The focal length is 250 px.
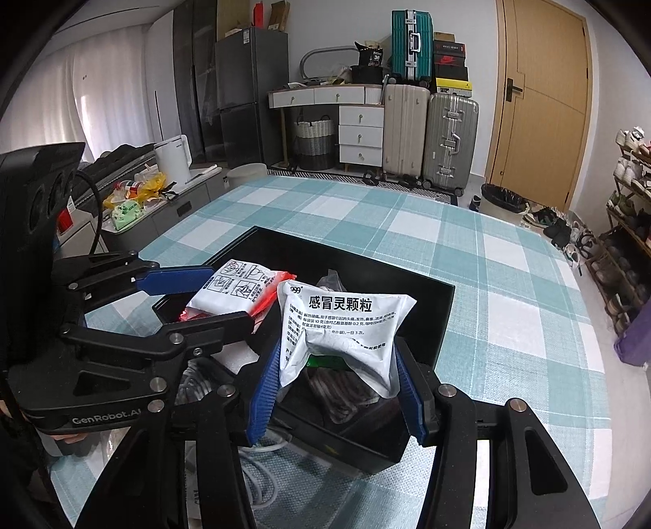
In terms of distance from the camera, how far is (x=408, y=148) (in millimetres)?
1545

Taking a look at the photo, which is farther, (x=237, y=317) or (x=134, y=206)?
(x=134, y=206)

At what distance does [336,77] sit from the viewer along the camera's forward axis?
139.2 cm

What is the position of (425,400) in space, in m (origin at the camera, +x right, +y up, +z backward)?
(0.029, -0.039, -0.072)

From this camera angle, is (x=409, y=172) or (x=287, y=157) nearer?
(x=409, y=172)

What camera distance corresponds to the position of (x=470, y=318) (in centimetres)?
22.7

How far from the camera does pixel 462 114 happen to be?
1.20m

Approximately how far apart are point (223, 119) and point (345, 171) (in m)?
1.34

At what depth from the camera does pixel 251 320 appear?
133 millimetres

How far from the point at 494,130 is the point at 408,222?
2022 mm

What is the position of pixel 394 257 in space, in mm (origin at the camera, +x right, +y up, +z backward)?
(70, 30, -303)

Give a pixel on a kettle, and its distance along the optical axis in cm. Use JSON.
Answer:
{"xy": [172, 159], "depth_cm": 78.3}

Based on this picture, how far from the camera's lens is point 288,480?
123mm

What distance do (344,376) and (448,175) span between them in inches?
69.49

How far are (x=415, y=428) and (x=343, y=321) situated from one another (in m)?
0.07

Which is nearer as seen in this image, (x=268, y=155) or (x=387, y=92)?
(x=387, y=92)

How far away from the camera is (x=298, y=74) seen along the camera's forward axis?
1746 mm

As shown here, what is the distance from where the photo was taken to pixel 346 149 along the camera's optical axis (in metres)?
1.74
